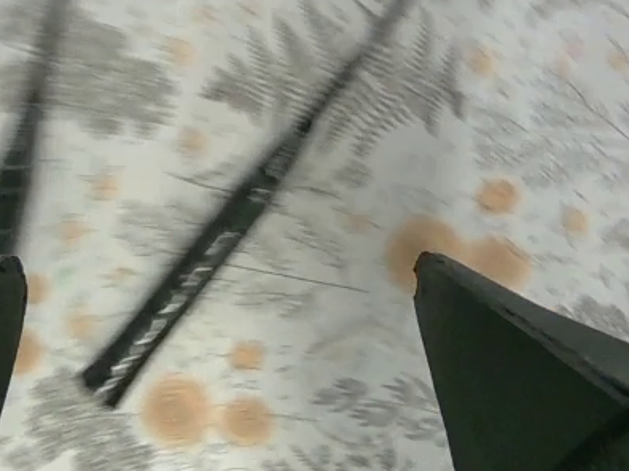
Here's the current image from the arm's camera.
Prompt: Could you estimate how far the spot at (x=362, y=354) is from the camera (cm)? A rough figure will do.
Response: Approximately 41 cm.

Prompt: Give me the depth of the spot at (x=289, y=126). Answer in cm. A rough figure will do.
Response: Maybe 41 cm.

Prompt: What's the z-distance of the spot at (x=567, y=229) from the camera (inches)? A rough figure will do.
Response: It's 16 in away.

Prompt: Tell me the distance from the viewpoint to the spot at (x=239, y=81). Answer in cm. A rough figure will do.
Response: The spot at (x=239, y=81) sits about 41 cm away.

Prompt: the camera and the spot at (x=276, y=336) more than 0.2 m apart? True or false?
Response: true

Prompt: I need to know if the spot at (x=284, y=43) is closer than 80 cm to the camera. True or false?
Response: true

